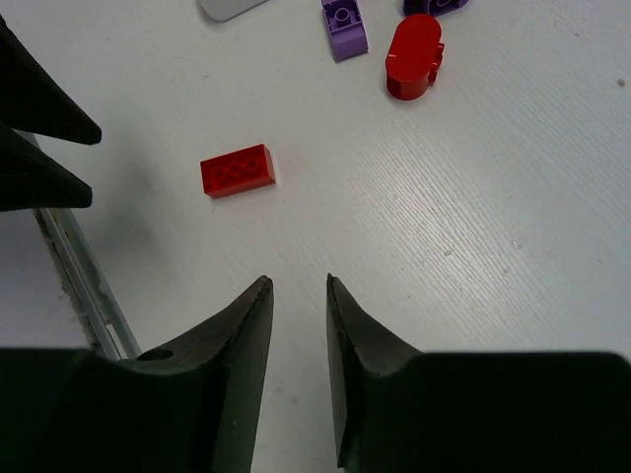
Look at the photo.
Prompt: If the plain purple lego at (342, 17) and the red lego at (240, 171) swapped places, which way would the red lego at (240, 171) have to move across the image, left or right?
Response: Right.

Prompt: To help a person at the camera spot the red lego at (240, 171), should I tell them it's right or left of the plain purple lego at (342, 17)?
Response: Left.

